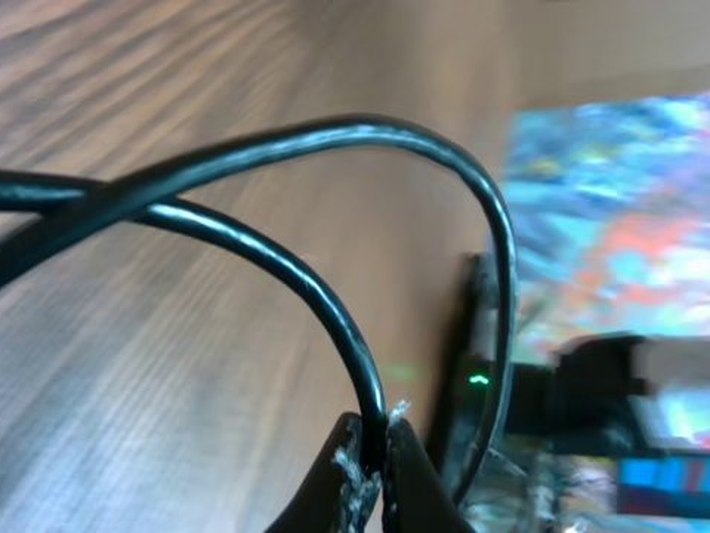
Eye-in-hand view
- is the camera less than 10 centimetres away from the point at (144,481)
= no
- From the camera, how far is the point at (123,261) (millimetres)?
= 156
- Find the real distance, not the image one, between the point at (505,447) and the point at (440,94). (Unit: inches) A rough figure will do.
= 12
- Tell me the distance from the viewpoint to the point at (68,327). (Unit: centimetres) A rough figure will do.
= 14
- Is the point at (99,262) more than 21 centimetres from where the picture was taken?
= no
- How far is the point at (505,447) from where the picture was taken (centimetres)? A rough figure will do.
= 38
